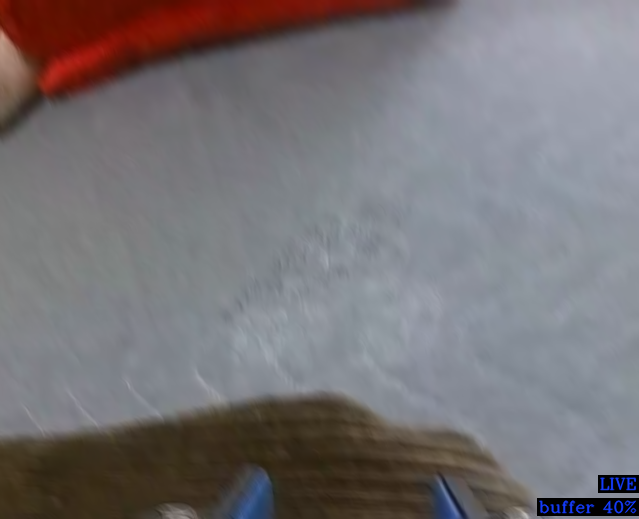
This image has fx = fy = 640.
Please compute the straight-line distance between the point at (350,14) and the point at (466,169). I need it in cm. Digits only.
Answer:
37.3
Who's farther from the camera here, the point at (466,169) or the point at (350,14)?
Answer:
point at (350,14)
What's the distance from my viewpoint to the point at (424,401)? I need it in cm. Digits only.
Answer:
35.5
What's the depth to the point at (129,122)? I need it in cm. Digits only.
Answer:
73.5
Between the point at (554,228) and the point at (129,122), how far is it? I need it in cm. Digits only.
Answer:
50.9
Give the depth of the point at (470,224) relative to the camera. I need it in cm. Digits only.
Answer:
44.8
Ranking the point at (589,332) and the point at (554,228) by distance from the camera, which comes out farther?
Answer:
point at (554,228)
